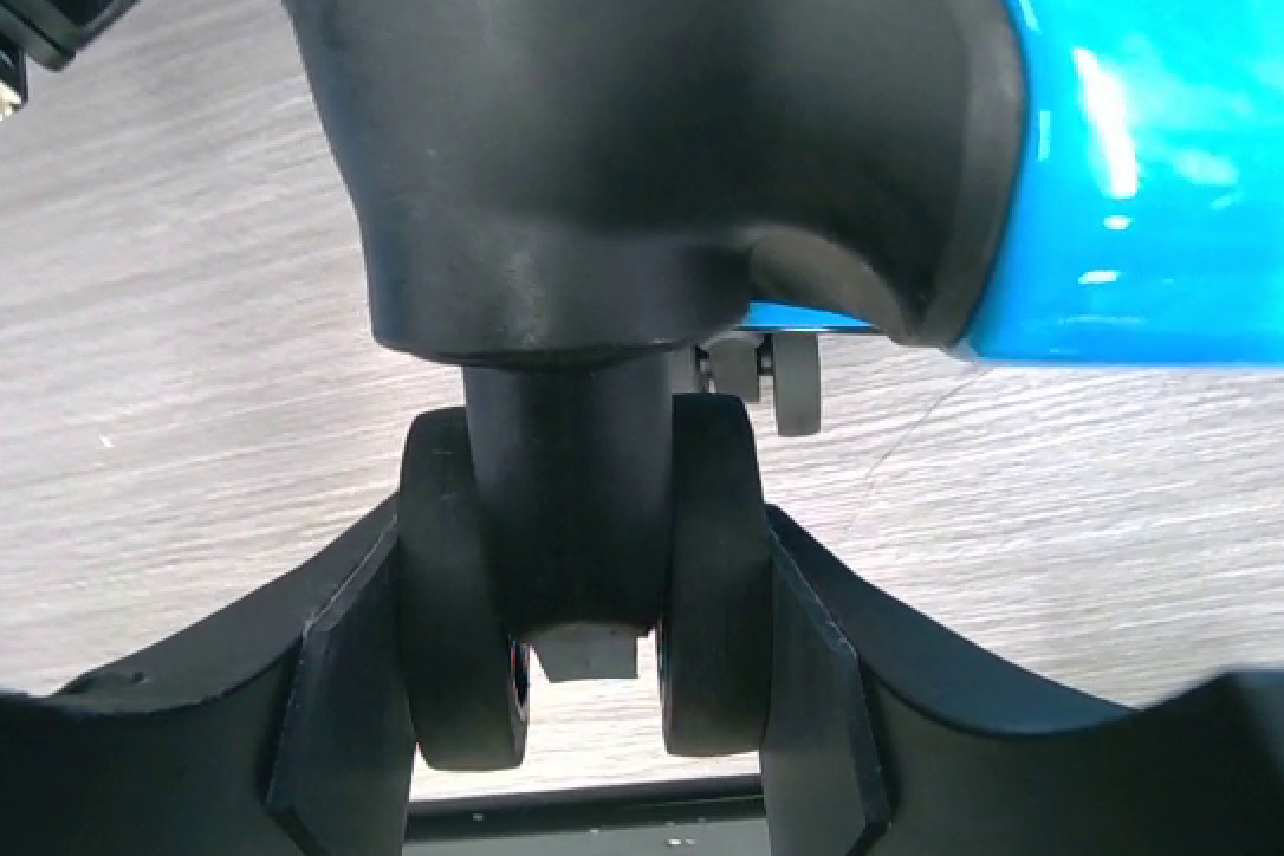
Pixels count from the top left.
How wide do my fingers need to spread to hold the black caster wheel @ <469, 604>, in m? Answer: 0.012 metres.
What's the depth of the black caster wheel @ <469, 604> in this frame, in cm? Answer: 11.2 centimetres.
